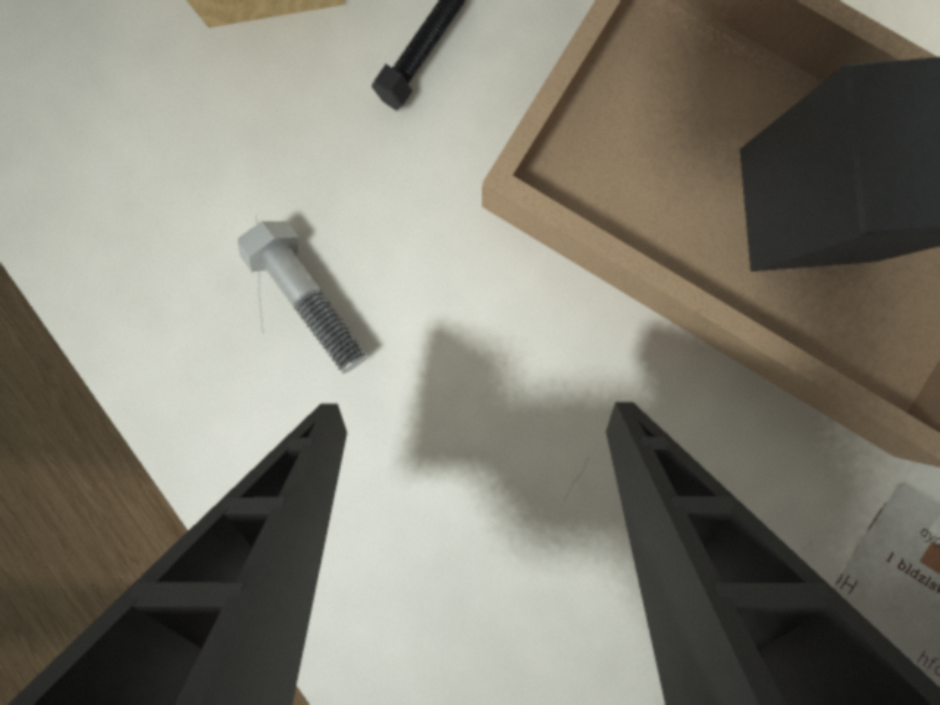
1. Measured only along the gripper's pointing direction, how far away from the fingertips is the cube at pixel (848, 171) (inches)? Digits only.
2
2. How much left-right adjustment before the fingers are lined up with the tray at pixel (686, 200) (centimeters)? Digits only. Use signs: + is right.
8
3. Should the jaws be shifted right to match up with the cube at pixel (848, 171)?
Yes
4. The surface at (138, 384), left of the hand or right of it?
left
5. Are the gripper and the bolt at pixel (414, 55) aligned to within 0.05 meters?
No
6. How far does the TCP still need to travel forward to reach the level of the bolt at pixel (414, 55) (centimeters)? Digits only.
12
